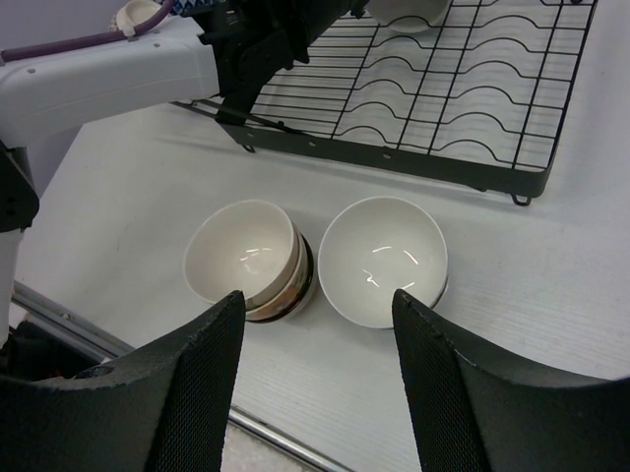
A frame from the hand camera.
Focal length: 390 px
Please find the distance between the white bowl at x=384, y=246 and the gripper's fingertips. 0.237 m.
